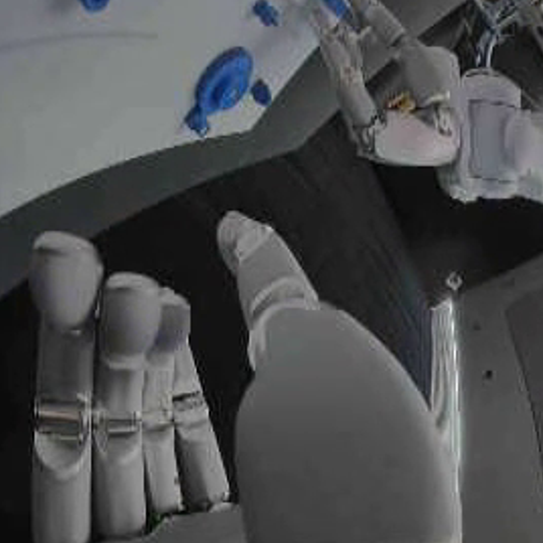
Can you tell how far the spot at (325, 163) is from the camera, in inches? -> 66.5 in
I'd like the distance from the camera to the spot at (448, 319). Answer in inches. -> 95.9 in
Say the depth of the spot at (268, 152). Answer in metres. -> 0.635 m
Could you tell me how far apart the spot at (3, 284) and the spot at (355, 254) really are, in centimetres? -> 166.5 cm
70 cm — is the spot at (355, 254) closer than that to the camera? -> no
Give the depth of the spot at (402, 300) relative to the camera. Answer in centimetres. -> 207.4 cm
